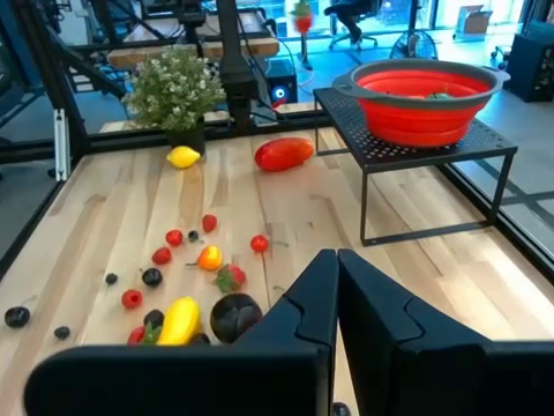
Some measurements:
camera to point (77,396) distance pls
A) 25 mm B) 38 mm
B) 38 mm
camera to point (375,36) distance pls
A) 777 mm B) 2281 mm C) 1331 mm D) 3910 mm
D) 3910 mm
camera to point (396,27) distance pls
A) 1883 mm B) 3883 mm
B) 3883 mm
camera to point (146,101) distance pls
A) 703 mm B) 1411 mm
A) 703 mm
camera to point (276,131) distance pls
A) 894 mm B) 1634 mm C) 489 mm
A) 894 mm
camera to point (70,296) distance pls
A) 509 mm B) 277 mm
A) 509 mm
